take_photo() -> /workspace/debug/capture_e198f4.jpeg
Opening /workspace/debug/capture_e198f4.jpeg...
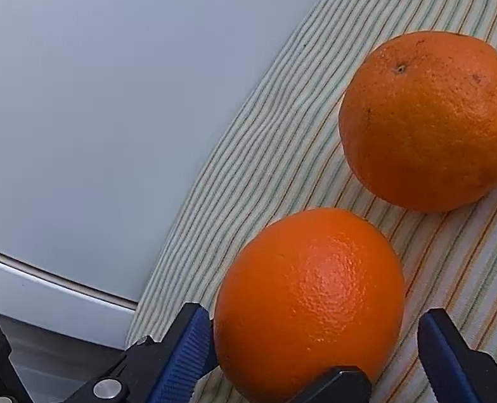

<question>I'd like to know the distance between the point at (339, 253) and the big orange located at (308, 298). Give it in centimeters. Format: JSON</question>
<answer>{"answer_cm": 1.7}</answer>
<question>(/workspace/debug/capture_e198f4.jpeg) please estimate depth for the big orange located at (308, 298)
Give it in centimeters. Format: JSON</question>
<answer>{"answer_cm": 11.1}</answer>
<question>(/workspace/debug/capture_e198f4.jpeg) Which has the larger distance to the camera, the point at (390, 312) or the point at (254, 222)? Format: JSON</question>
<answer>{"answer": "point at (254, 222)"}</answer>
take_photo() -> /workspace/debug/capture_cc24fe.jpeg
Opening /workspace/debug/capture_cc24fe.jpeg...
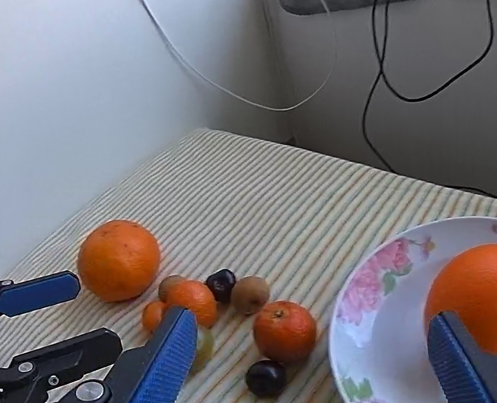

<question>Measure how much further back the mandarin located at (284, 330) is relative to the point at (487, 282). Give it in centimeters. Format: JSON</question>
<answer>{"answer_cm": 5.8}</answer>
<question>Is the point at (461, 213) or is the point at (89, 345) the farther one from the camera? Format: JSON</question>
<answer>{"answer": "point at (461, 213)"}</answer>
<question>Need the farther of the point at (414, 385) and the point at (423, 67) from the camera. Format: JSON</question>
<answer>{"answer": "point at (423, 67)"}</answer>
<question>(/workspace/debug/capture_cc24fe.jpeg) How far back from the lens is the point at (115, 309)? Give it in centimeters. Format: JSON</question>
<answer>{"answer_cm": 31.2}</answer>
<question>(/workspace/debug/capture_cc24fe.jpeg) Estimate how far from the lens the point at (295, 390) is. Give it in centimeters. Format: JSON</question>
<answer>{"answer_cm": 21.5}</answer>
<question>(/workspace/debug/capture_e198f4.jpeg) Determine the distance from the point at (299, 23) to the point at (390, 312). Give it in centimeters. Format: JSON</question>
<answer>{"answer_cm": 23.1}</answer>
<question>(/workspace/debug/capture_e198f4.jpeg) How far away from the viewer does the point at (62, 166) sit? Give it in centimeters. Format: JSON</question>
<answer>{"answer_cm": 23.3}</answer>
